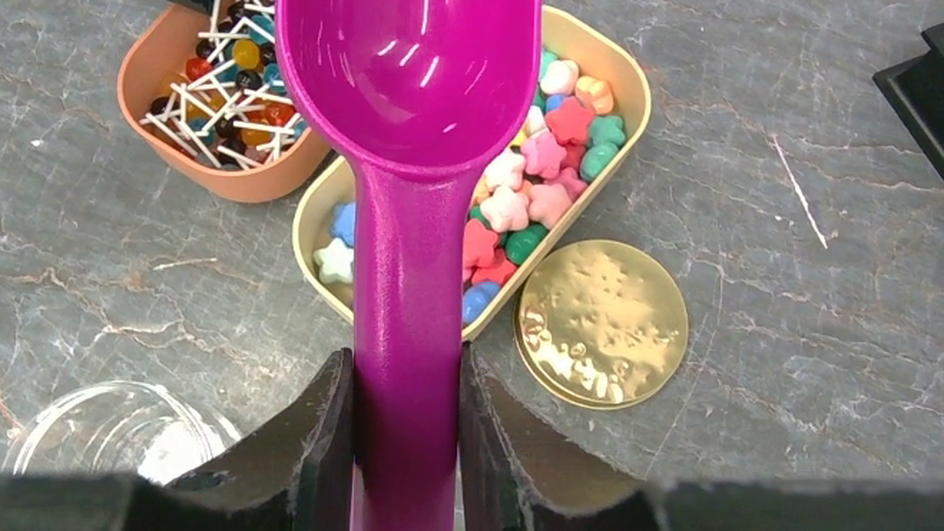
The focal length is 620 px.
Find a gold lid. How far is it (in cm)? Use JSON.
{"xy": [603, 319], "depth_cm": 29.9}
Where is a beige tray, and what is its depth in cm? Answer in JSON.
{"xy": [573, 40], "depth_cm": 31.9}
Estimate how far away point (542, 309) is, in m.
0.301
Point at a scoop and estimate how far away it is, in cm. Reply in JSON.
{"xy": [408, 22], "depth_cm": 14.9}
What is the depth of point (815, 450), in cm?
29.1
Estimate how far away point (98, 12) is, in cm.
37.3
